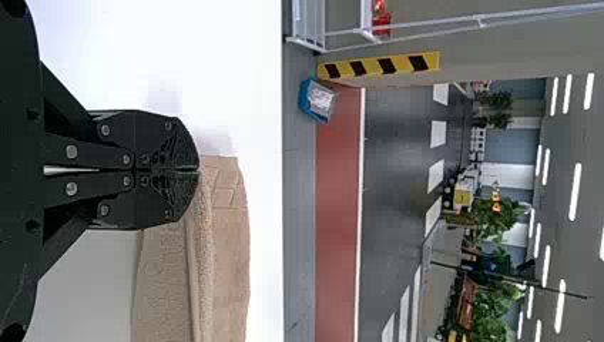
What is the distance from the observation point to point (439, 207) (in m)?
7.69

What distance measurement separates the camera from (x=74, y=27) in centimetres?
28.2

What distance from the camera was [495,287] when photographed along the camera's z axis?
429.01 inches

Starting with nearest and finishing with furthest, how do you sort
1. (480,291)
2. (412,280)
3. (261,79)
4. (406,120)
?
(261,79), (406,120), (412,280), (480,291)

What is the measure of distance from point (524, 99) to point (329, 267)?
13077mm

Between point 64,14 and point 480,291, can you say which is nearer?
point 64,14

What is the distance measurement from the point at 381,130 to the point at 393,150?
2.056ft

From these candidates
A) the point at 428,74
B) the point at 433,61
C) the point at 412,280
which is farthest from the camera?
the point at 412,280

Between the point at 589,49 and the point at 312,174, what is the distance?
1.60m

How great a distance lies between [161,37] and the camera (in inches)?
13.70

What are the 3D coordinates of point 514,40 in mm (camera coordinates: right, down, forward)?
(1069, -649, 1533)

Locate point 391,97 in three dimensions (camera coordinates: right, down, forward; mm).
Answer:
(1065, -864, 3694)

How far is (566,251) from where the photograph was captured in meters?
6.78

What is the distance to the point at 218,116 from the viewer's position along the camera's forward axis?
1.384ft

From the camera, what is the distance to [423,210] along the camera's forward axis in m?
6.08

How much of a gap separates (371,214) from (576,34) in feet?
7.72

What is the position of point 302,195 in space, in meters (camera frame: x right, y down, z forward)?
(0.004, 0.181, 2.139)

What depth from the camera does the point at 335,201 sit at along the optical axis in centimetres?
259.7

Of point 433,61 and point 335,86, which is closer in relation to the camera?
point 433,61

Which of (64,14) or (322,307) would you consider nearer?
(64,14)

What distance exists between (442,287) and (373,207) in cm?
651.7

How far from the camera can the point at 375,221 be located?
140.46 inches

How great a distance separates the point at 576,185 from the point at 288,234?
7.45 metres
